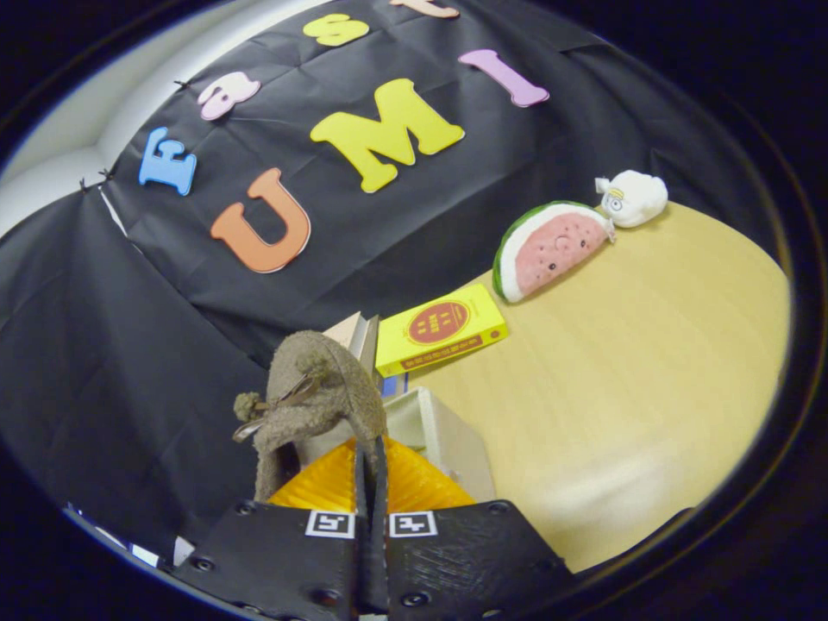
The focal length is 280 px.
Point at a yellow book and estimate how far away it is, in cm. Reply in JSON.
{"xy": [440, 332], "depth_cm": 54.1}
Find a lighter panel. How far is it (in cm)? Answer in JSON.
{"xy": [355, 332], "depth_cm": 67.0}
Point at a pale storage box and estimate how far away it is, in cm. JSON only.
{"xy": [442, 428], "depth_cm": 25.7}
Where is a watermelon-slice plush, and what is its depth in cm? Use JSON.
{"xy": [548, 249], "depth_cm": 46.6}
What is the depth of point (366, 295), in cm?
89.9
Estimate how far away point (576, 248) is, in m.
0.448
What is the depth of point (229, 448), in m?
0.795
